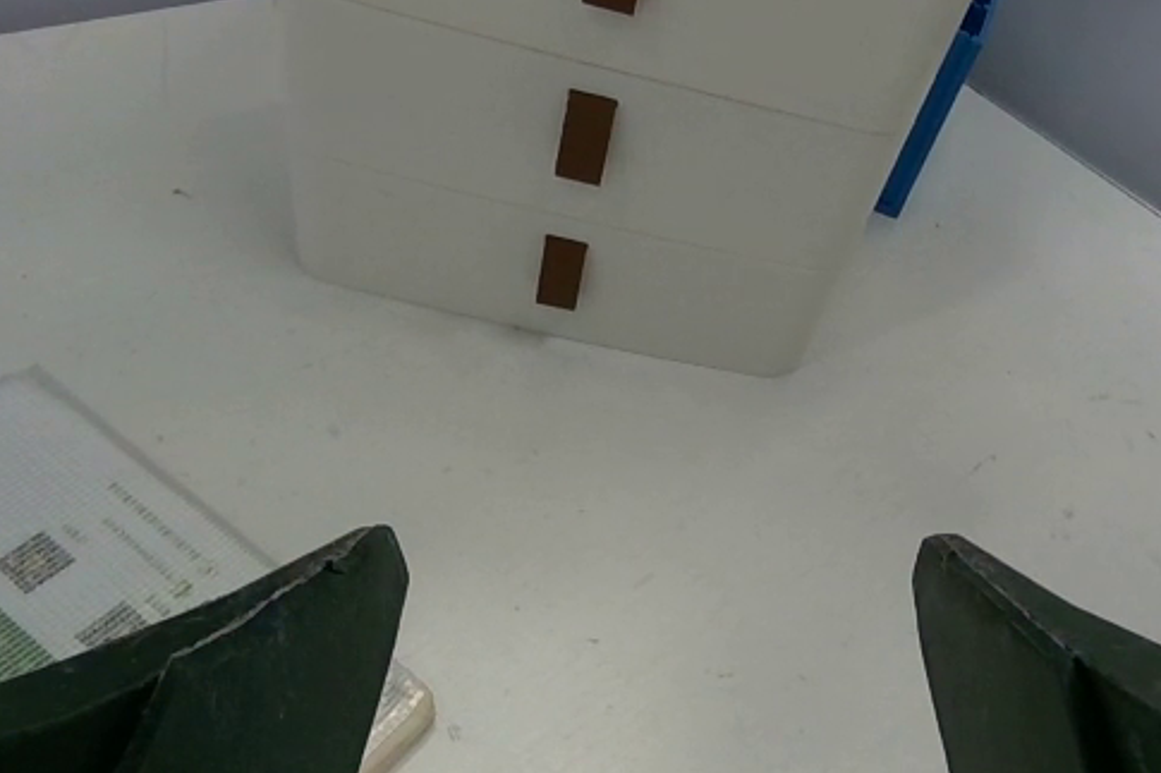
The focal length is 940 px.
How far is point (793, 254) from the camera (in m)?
0.440
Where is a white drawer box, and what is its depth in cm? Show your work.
Position in the image: (388, 235)
Opposite edges: (297, 215), (811, 331)
Size in the image = √((811 - 297)² + (331 - 215)²) = 527 px
True size ≈ 25.6 cm
Distance = focal length × true size / size in the image = 940 × 25.6 / 527 = 45.7 cm
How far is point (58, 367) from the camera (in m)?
0.407
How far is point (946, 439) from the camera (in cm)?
50.9
